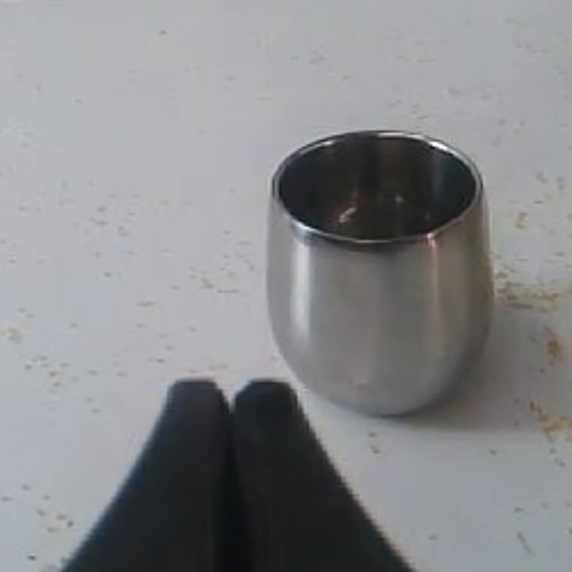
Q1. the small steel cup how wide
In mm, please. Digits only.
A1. 70

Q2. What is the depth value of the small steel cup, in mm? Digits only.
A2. 332

